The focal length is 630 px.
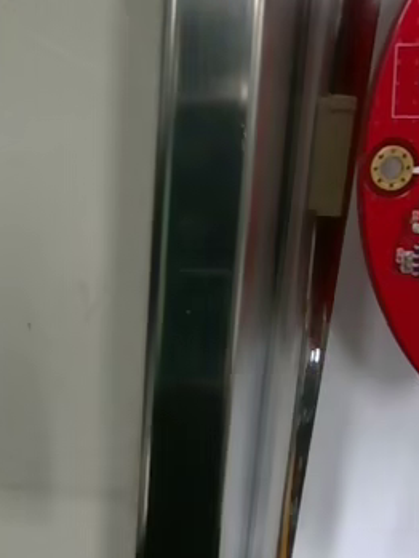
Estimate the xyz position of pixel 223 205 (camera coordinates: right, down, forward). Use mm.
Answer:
(2, -8, 74)

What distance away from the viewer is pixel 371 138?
3.41 inches

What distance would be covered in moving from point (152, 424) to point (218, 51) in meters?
0.045

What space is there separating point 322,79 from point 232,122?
25 mm

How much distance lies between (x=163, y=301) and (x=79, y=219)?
3.7cm

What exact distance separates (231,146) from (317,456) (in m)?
0.063

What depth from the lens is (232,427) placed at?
0.081m

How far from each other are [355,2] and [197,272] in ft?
0.152

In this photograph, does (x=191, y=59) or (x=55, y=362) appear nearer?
(x=191, y=59)

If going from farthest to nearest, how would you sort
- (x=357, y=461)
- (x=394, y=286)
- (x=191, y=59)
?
(x=357, y=461), (x=394, y=286), (x=191, y=59)

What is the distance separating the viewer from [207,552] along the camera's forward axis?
8.2 centimetres

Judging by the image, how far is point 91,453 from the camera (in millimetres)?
114

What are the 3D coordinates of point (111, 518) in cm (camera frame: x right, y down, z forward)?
(-1.9, 4.6, 11.7)

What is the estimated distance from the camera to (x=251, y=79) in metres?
0.071

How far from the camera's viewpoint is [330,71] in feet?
0.298

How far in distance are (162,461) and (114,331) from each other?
0.035m

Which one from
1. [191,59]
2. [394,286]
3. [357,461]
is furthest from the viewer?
[357,461]

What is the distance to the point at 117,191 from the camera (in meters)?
0.105

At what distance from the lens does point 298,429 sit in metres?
0.110

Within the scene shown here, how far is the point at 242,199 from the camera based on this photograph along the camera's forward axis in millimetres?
73

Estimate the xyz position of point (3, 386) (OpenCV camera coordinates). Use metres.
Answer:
(-0.037, 0.019, 0.112)

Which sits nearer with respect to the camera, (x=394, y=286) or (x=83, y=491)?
(x=394, y=286)

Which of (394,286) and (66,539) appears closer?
(394,286)
